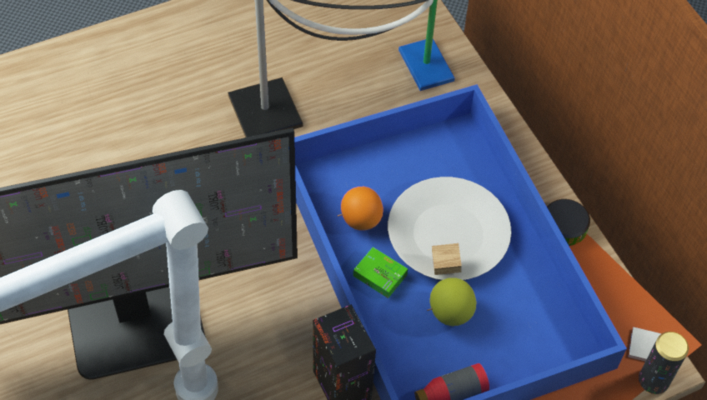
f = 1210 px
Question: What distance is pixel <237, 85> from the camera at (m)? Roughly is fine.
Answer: ~2.4 m.

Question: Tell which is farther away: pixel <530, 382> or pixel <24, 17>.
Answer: Pixel <24, 17>.

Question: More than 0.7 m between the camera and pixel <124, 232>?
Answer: Yes.

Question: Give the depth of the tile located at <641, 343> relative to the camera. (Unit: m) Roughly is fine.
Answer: ~2.1 m.

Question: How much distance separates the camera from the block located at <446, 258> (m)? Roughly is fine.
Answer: ~2.1 m.

